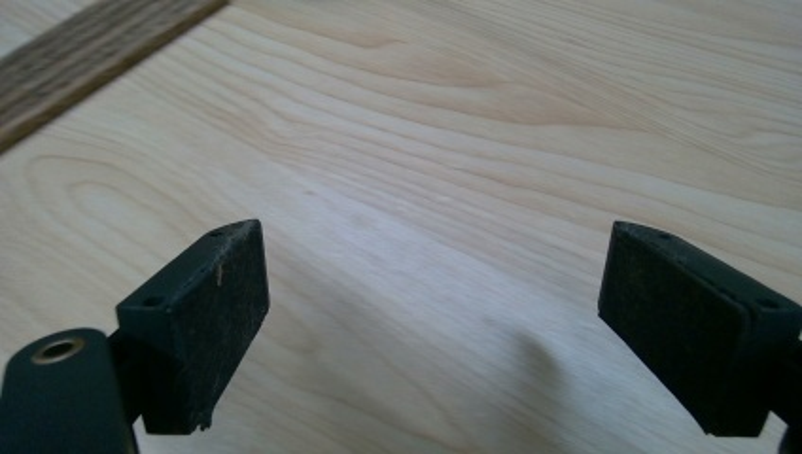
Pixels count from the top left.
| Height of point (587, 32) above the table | 0.0 cm |
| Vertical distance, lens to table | 11.6 cm |
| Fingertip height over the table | 1.7 cm |
